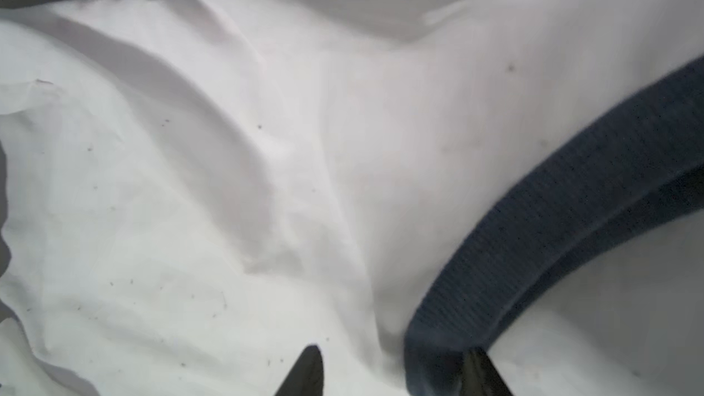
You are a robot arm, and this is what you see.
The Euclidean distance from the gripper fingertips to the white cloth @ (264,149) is 9.1 cm.
